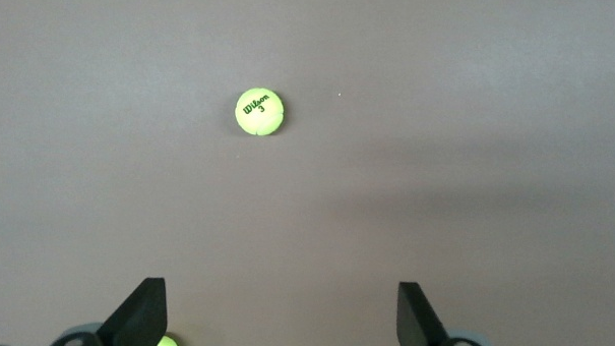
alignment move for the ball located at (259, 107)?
Getting the TCP in line with the ball located at (259, 107) takes 56 millimetres left and 94 millimetres up.
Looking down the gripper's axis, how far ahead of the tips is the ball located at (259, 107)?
Projected onto the approach axis, the distance from the fingertips to the ball located at (259, 107) comes to 393 millimetres.
